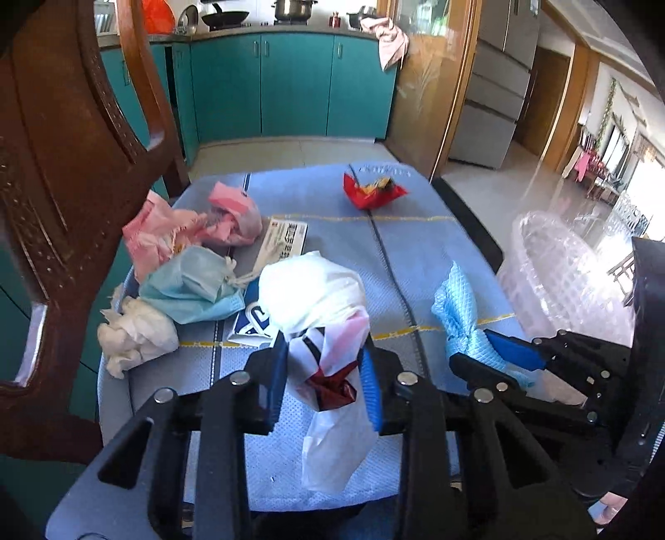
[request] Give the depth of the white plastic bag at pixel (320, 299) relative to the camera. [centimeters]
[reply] roughly 10.1 cm
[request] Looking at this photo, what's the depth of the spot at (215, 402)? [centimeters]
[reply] roughly 6.2 cm
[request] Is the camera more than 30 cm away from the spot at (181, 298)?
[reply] no
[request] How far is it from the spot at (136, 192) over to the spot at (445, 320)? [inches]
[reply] roughly 12.5 in
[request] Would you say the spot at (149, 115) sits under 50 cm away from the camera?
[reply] yes
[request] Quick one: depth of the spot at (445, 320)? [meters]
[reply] roughly 0.189 m
